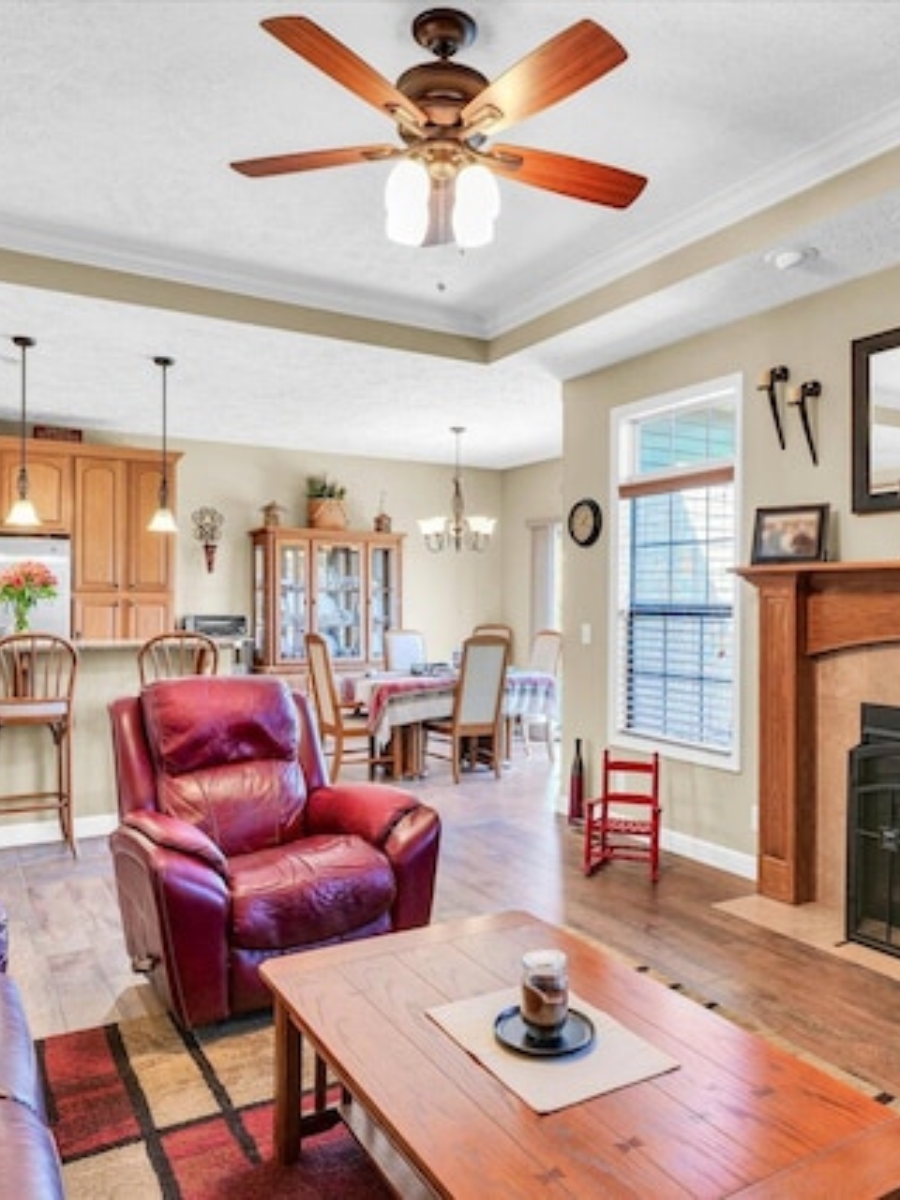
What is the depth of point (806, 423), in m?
3.934
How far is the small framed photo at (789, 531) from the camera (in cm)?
399.8
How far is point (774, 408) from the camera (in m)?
4.051
